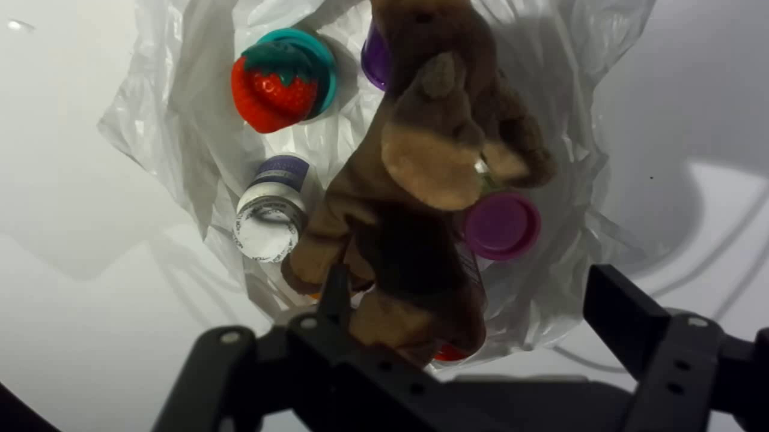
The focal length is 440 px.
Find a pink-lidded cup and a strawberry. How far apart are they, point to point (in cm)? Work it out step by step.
Pink-lidded cup: at (501, 227), depth ≈ 29.7 cm
Strawberry: at (271, 99), depth ≈ 21.7 cm
Gap in the image plane ≈ 14.9 cm
Depth gap = 29.7 - 21.7 = 8.0 cm
Distance = √(gap in the image plane² + depth gap²) = √(14.9² + 8.0²) = 16.9 cm
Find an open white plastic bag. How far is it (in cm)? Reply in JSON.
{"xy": [559, 288], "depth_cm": 29.3}
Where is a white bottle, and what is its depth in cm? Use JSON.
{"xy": [265, 230], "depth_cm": 26.1}
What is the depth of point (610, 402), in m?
0.089
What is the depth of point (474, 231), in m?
0.297
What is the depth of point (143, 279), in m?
0.391
